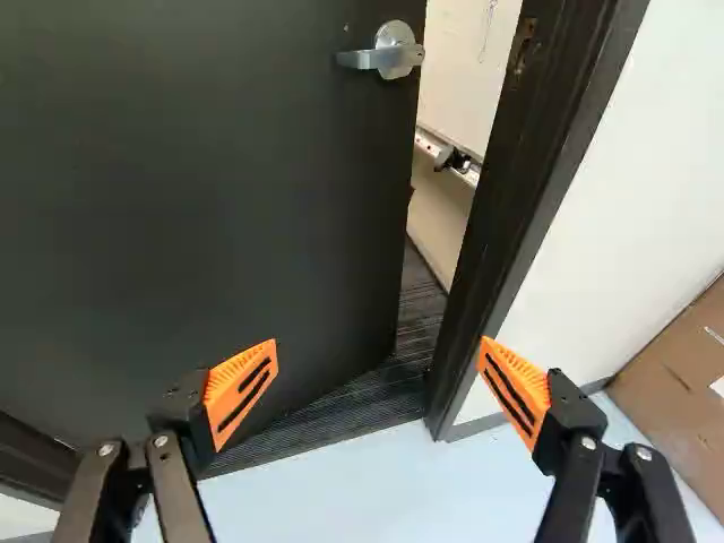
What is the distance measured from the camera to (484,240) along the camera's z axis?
45.8 centimetres

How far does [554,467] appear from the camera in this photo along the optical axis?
107 millimetres

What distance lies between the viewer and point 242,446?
88.2 centimetres

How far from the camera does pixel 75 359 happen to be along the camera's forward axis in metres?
0.480

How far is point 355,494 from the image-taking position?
0.765m

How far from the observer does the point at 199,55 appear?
0.353 metres

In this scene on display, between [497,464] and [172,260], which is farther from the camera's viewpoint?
[497,464]

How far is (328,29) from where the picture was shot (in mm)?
408

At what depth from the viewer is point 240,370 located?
14.4 centimetres

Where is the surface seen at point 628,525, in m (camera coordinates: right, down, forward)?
(0.090, 0.085, 0.088)

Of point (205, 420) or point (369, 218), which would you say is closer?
point (205, 420)

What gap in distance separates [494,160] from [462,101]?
69.2cm

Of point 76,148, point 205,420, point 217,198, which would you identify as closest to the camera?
point 205,420

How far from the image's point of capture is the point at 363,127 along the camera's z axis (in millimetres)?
521

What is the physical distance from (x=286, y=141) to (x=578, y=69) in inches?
16.37

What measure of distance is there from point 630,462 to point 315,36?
1.868ft

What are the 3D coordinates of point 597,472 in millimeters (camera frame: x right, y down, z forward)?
(79, 66, 90)

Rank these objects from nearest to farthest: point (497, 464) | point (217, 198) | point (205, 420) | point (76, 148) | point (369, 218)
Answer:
point (205, 420)
point (76, 148)
point (217, 198)
point (369, 218)
point (497, 464)

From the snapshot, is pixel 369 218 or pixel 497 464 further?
pixel 497 464

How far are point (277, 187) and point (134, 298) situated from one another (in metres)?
0.327

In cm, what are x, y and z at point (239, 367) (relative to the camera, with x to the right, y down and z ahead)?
(-7.2, 4.6, 14.6)

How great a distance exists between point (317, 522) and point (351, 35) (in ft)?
3.603

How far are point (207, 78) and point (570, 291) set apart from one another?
2.339ft
